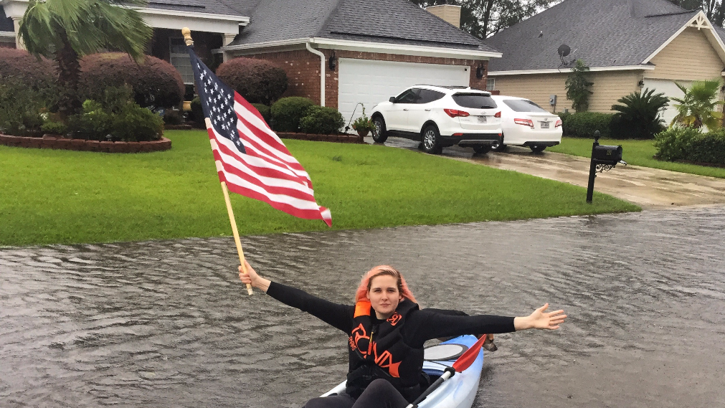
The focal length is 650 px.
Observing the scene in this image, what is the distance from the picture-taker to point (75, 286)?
6.11 metres

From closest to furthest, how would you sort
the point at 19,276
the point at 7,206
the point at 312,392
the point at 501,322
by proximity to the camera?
the point at 501,322 < the point at 312,392 < the point at 19,276 < the point at 7,206

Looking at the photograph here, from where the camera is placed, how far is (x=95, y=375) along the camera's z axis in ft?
14.4

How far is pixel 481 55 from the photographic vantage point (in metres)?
22.3

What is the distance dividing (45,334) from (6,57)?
1783 centimetres

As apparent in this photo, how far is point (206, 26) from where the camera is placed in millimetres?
23094

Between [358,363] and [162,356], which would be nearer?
[358,363]

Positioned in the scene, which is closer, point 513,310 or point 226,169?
point 226,169

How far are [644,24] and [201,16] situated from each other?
18.2 m

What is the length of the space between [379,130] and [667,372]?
48.5 ft

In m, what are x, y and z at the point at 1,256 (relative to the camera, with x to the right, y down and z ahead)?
(-3.86, 0.56, 6.93)

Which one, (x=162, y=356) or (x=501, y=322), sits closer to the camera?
(x=501, y=322)

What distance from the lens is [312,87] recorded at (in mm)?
20359

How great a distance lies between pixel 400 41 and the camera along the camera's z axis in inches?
829

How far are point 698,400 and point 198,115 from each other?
62.5 feet

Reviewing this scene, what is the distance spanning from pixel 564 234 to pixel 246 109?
6.12 meters

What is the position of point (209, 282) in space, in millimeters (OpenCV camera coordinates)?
(-1523, 776, 6445)

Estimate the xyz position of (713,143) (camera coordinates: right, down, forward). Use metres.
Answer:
(8.92, -1.55, 16.52)

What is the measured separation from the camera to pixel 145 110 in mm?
15016

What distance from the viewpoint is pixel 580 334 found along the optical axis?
5.41m

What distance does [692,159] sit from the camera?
56.2 ft

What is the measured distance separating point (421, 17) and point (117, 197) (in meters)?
16.2

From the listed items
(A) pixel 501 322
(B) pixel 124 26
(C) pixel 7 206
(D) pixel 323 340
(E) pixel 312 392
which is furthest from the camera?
(B) pixel 124 26
